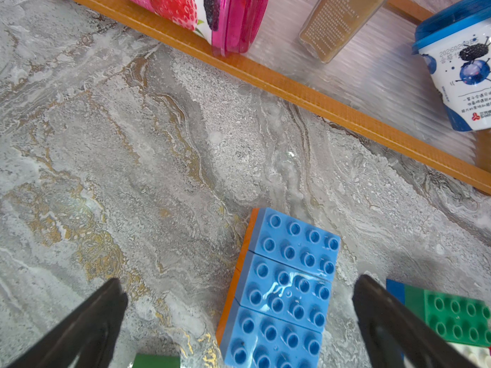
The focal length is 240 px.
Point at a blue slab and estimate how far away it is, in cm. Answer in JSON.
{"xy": [279, 291], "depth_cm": 16.4}
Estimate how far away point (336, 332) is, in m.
0.205
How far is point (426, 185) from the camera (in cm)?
26.4
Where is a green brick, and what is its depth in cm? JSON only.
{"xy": [457, 316], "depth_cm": 19.1}
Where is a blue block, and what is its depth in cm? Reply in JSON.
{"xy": [288, 241], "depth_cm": 17.3}
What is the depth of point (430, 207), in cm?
25.8
